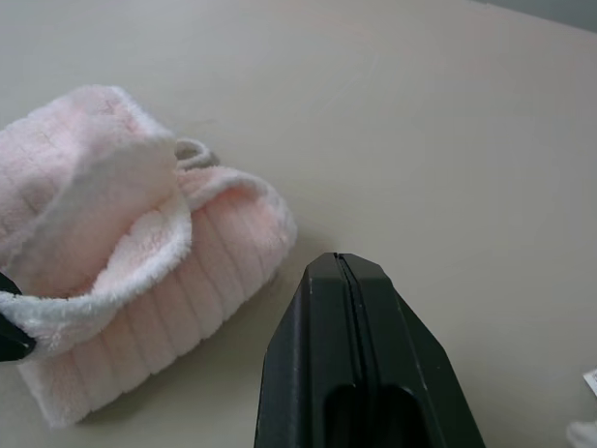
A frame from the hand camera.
measured depth of the spot at 127,350 (mm) = 139
closer to viewer the spot at 257,188 vs the spot at 134,233 = spot at 134,233
line length the spot at 395,325 to the spot at 127,350 (mm) = 113
